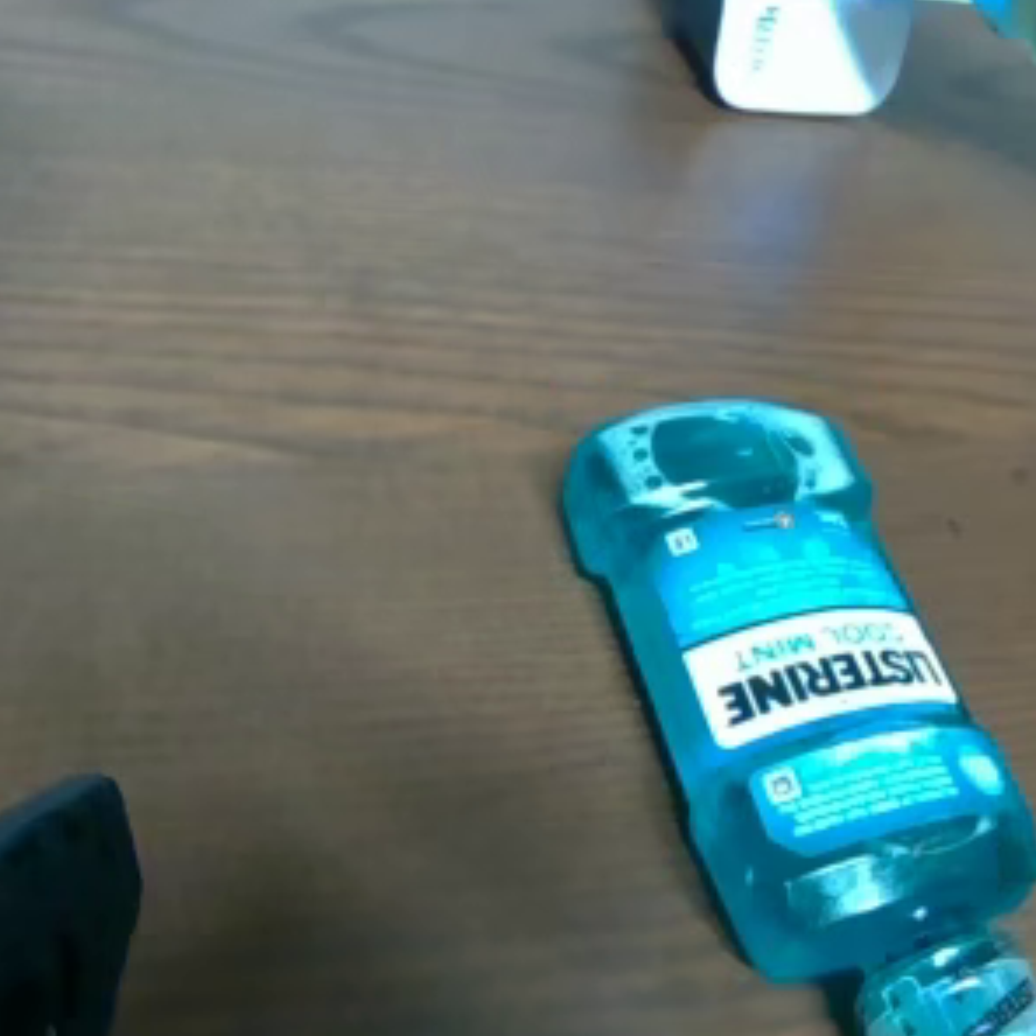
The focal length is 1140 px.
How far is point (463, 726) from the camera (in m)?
0.252
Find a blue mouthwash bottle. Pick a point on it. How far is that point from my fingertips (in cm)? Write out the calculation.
Where the fingertips would meet: at (658, 849), depth ≈ 9.5 cm
Blue mouthwash bottle: at (859, 824), depth ≈ 21.1 cm
Forward = object depth − fingertip depth = 21.1 − 9.5 = 11.6 cm
Right of the fingertips ≈ 3.6 cm
Down from the fingertips ≈ 3.6 cm
Straight-line distance = √(forward² + right² + down²) = √(11.6² + 3.6² + 3.6²) = 12.7 cm
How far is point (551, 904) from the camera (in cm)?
22.7
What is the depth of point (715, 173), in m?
0.451
